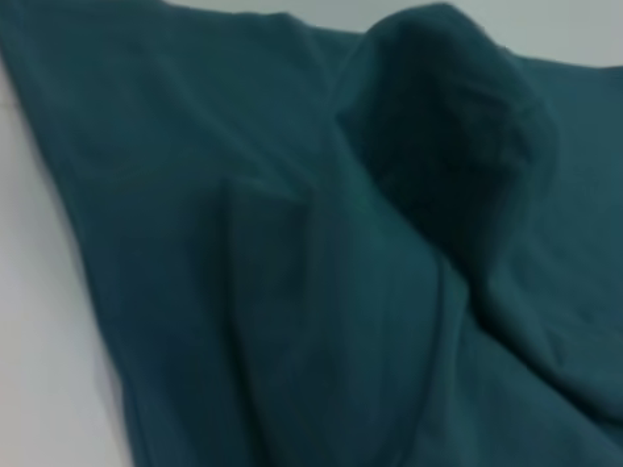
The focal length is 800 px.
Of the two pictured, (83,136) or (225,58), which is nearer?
(83,136)

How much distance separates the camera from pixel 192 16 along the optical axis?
1.500 feet

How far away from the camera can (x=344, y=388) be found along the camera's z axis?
0.230 meters

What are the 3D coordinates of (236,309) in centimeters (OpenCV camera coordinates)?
(-2.6, 2.7, 27.8)

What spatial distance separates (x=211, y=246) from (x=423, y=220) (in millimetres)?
85

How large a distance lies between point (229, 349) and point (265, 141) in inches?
5.64

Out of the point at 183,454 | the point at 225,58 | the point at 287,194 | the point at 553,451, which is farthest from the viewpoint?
the point at 225,58

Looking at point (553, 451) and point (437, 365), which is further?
point (553, 451)

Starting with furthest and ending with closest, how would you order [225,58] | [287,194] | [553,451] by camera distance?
[225,58]
[287,194]
[553,451]

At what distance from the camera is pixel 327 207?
9.36 inches

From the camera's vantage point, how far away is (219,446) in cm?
23.9

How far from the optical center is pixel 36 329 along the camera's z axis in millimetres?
246

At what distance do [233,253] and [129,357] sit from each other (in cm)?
6.3

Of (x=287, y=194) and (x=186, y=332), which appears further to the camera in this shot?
(x=287, y=194)

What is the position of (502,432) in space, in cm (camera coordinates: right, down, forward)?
(6.6, 6.9, 28.8)

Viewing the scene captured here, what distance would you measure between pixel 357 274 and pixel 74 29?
235mm

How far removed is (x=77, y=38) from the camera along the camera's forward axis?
387mm

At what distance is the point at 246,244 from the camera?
30.2cm

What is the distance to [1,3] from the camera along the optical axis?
381 mm

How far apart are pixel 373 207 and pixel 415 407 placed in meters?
0.059

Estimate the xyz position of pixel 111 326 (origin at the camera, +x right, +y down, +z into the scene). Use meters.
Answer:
(-0.065, 0.030, 0.258)

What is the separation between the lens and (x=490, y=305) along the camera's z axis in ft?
1.080

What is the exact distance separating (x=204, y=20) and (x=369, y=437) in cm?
30.2
